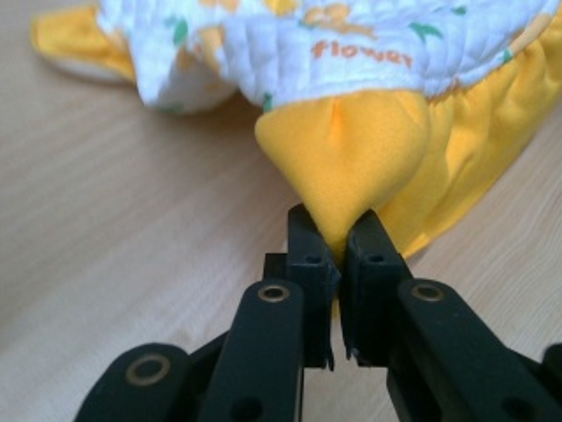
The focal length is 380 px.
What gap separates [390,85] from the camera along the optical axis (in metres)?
0.11

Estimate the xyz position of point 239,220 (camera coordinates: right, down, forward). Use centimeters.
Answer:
(-1.9, 0.4, 17.7)

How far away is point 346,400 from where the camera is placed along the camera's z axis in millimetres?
147

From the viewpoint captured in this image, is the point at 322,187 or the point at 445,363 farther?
the point at 322,187

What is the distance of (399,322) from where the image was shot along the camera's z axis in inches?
2.74

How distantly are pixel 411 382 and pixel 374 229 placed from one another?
0.04 meters

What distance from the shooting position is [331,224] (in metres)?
0.09

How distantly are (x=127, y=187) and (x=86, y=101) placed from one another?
57 mm

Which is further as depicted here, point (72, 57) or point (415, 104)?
point (72, 57)

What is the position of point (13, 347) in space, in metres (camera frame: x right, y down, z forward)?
(-0.099, 0.050, 0.142)

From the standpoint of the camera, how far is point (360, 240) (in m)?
0.09

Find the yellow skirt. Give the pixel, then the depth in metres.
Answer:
[353, 148], 0.097 metres

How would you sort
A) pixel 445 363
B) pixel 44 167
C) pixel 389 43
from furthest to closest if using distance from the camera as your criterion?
pixel 44 167, pixel 389 43, pixel 445 363

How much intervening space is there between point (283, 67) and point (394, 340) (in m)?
0.08

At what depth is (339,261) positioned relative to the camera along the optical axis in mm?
91

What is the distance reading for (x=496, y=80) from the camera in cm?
15.0

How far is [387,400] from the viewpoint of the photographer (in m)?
0.15
